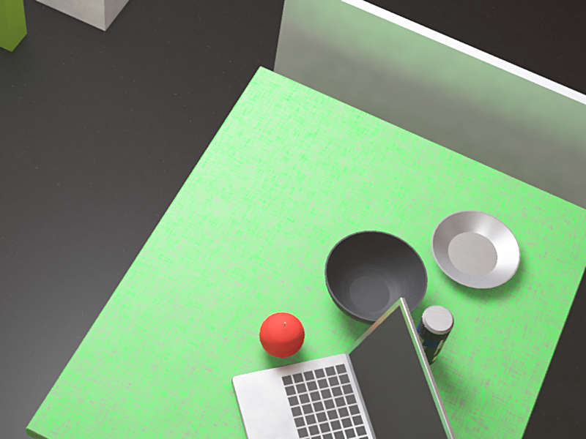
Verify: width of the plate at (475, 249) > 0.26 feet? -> yes
